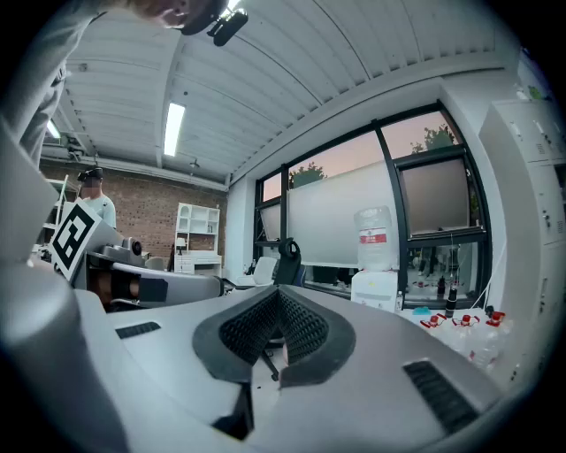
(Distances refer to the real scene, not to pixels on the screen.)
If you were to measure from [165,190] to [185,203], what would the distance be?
55.4 cm

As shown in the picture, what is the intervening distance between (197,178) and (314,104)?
9.441ft

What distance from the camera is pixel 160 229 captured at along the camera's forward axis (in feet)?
7.328

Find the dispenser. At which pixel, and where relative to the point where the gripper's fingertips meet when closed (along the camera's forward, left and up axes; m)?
(375, 287), offset (0.581, -0.594, -0.368)

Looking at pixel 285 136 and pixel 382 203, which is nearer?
pixel 382 203

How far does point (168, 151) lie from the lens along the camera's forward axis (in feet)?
5.156

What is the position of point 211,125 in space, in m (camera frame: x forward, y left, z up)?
(1.672, 1.091, 1.492)

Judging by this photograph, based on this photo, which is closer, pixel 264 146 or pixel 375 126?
pixel 375 126

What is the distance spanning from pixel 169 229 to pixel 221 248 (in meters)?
1.293

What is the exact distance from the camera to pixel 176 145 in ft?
4.960

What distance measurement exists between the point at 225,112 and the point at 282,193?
1.561 meters

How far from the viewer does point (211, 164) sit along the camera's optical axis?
2.721 metres

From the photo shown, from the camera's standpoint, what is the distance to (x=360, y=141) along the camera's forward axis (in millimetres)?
1474

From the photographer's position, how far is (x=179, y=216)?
8.224 feet

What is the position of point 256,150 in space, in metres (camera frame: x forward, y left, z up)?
(2.443, 0.497, 1.391)

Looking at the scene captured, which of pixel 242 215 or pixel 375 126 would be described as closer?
pixel 375 126

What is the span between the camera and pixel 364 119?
4.242 feet

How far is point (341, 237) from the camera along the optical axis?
158.5 centimetres
